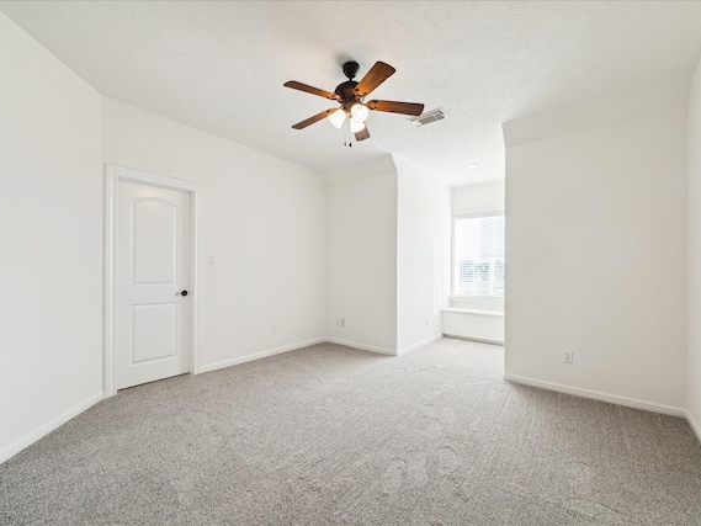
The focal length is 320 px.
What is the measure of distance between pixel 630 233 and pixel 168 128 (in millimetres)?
4638

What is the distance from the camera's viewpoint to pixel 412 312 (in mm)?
4913

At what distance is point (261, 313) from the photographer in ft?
14.2

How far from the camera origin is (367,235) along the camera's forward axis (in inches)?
191

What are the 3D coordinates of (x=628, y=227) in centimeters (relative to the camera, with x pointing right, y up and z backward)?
(251, 32, -302)

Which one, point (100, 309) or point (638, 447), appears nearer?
point (638, 447)

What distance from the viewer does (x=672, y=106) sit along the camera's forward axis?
283 cm

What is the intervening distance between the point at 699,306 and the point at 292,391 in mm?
3378

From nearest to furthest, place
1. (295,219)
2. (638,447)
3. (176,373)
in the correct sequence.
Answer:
1. (638,447)
2. (176,373)
3. (295,219)

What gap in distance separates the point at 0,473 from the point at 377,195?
176 inches

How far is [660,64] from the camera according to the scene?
2.49 m

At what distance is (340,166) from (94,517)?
14.8 ft

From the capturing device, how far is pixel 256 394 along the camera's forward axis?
10.1ft

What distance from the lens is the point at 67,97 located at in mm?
2432

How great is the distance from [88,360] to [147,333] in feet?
1.98

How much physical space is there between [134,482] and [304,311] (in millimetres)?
3259

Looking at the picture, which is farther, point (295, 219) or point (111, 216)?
point (295, 219)

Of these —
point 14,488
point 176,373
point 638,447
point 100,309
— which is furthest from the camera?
point 176,373

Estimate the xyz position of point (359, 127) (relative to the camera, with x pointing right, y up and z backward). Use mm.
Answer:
(60, 1061, -2501)

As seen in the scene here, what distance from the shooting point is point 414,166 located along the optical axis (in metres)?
4.92

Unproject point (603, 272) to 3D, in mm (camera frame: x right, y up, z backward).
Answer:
(2364, -94, -3122)

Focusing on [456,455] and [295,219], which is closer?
[456,455]

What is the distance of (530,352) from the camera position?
3.49 metres
